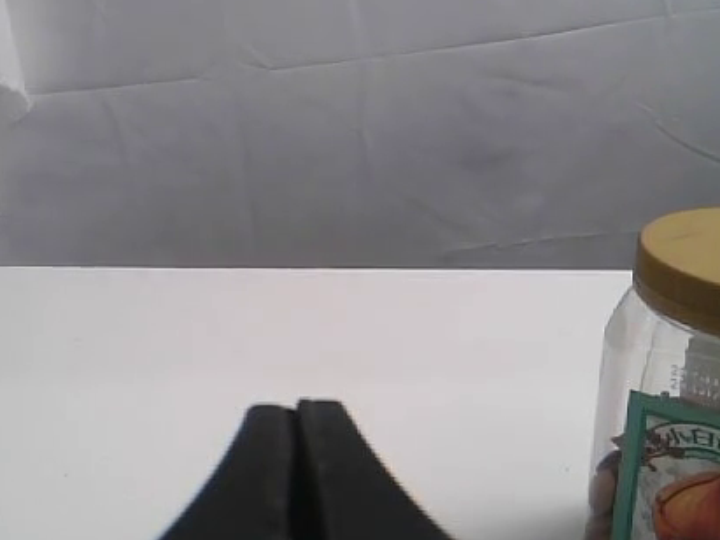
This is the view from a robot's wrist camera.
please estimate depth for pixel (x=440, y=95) Pixel (x=440, y=95) sits about 34.3 inches away.
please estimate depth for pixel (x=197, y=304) Pixel (x=197, y=304) sits about 24.4 inches away.
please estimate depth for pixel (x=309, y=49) Pixel (x=309, y=49) sits about 33.1 inches away.
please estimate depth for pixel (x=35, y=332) Pixel (x=35, y=332) sits about 22.9 inches away.
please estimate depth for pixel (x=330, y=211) Pixel (x=330, y=211) sits about 35.6 inches away.
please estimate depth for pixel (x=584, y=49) Pixel (x=584, y=49) sits about 34.5 inches away.
